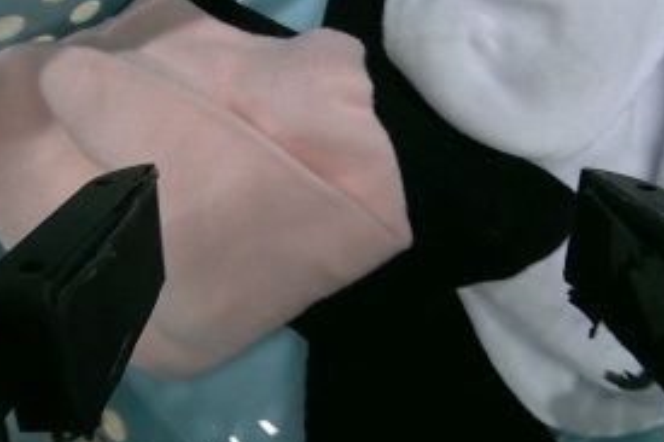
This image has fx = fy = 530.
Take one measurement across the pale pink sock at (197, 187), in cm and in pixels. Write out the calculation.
Real size ~ 9.0 cm
Edge pixels: (118, 14), (265, 335)
Size in the image = sqrt((265 - 118)**2 + (335 - 14)**2) = 353 px
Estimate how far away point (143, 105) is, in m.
0.118
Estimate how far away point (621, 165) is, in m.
0.159
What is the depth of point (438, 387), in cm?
15.3
